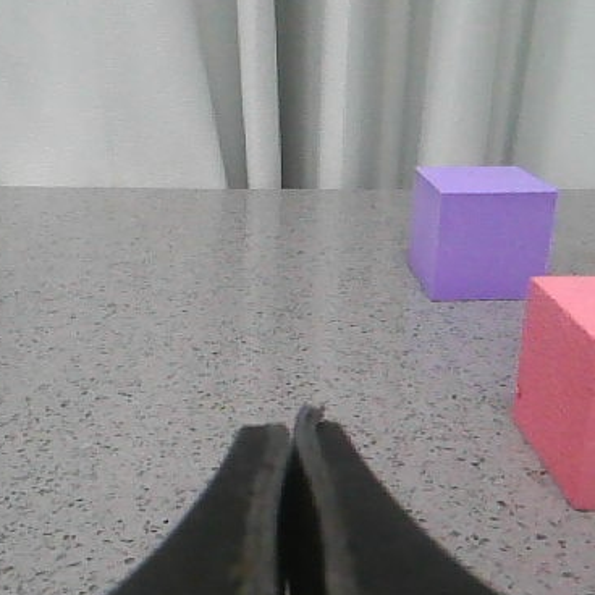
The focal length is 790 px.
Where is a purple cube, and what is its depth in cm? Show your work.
Pixel: (482, 219)
Opposite edges: (411, 233), (552, 233)
Span in pixels = 552 − 411 = 141 px
Real span ≈ 7.7 cm
Distance = focal length × real span ÷ span in pixels = 790 × 7.7 ÷ 141 = 43.1 cm
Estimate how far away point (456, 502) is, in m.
0.26
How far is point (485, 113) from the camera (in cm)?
64.6
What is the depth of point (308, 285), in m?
0.44
